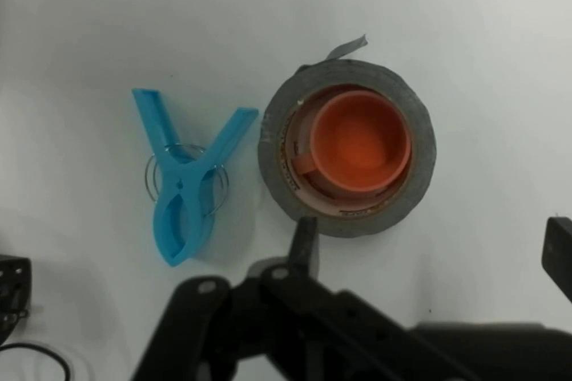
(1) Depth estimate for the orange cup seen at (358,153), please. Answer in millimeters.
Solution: The orange cup seen at (358,153) sits about 273mm away.
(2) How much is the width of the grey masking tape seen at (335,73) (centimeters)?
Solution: roughly 10.0cm
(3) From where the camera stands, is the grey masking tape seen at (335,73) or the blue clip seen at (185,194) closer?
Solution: Going with the grey masking tape.
